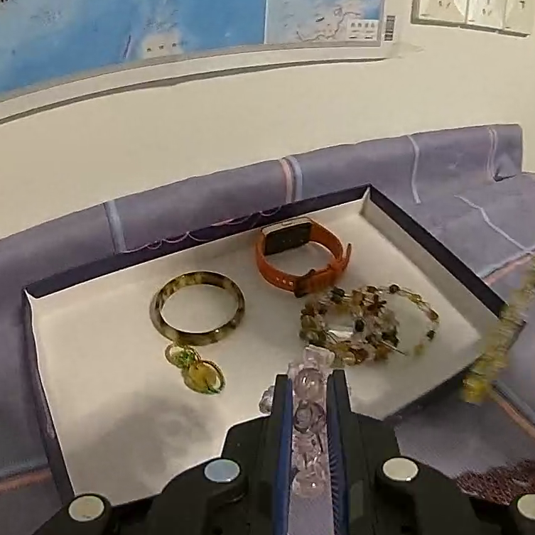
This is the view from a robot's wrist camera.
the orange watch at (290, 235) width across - 6.9 centimeters
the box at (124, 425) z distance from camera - 22.6 centimeters
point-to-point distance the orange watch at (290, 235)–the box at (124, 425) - 18.8 centimeters
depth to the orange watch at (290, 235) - 34.0 centimeters
